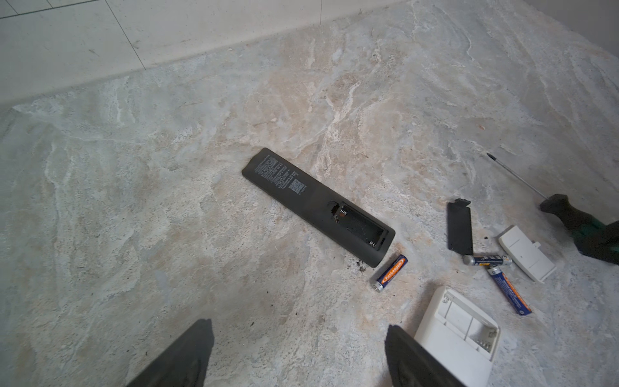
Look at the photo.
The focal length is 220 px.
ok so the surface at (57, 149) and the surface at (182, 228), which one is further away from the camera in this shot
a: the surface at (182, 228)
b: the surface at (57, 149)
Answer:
b
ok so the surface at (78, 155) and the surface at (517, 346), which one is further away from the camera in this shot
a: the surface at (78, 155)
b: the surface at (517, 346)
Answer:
a
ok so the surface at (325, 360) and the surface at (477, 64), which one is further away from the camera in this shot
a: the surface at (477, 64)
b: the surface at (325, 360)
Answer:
a
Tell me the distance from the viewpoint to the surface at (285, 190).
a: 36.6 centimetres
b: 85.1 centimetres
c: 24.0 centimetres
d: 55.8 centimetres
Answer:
c
